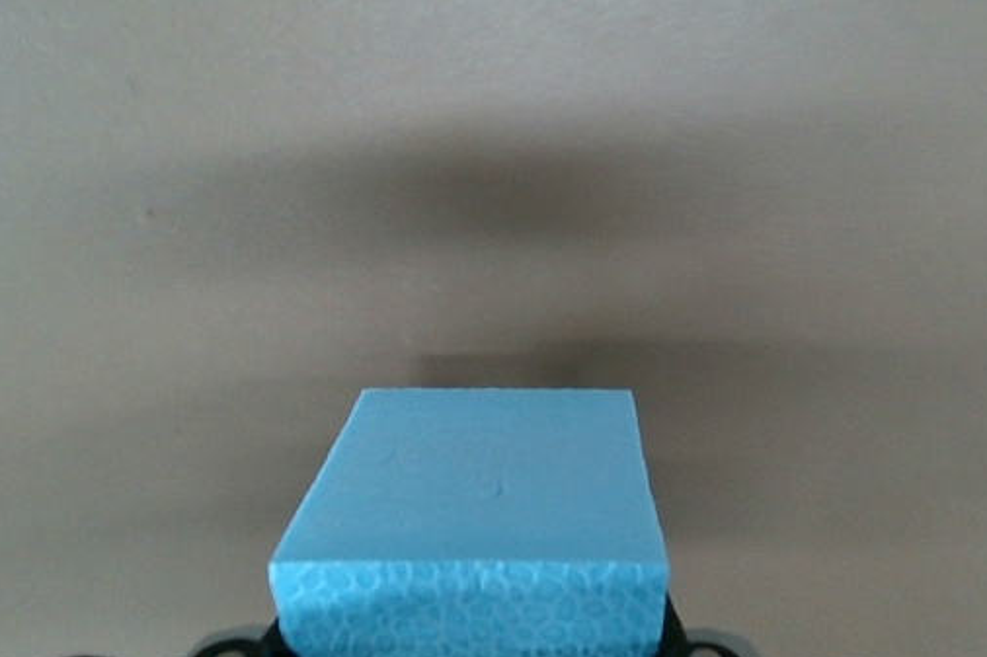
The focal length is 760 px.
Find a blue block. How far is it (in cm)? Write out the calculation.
Position in the image: (473, 570)
Edge pixels: (270, 575), (668, 575)
Size in pixels = 668 - 270 = 398 px
Physical size ≈ 6.0 cm
Depth = focal length × physical size / size in pixels = 760 × 6.0 / 398 = 11.5 cm
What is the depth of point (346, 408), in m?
0.195
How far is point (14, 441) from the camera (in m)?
0.200
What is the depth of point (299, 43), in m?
0.165
